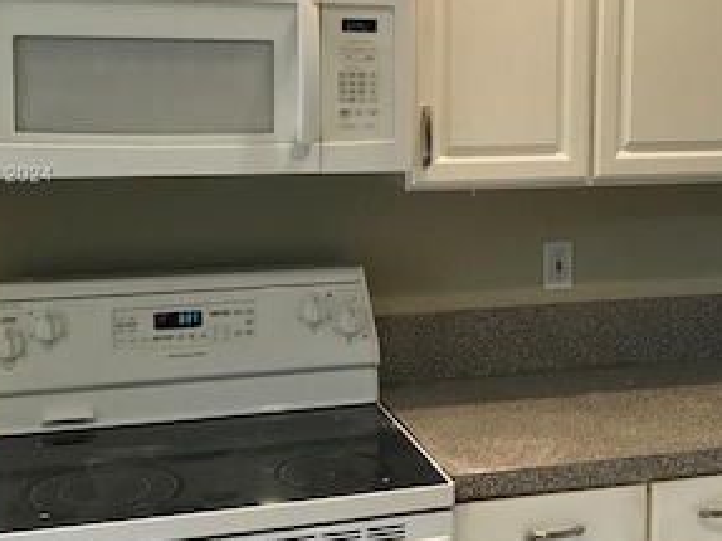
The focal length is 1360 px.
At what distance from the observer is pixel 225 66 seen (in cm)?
227

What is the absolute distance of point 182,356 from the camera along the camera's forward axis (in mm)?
2535

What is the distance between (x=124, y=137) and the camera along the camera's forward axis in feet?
7.38

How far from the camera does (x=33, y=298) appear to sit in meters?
2.49

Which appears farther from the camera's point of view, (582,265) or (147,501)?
(582,265)

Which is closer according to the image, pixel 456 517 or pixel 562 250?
pixel 456 517

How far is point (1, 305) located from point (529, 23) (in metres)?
1.05

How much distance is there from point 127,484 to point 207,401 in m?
0.36

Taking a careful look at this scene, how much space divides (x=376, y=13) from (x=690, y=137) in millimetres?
662

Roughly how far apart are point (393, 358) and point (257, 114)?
2.24 ft

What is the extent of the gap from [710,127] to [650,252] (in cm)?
43

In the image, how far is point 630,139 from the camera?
2479 mm

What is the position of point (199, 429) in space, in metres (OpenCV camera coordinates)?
(-0.28, 0.28, 2.51)

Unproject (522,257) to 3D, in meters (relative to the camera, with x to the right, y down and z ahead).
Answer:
(0.33, -0.03, 2.82)

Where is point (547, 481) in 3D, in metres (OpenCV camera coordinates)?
(0.31, 0.35, 2.25)

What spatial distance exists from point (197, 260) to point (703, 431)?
100cm

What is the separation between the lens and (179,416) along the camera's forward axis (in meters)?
2.54

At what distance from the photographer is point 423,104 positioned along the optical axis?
2370 mm

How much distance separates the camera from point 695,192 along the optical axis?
2865 millimetres

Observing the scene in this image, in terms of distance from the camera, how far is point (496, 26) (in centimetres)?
239

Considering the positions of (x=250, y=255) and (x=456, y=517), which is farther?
(x=250, y=255)
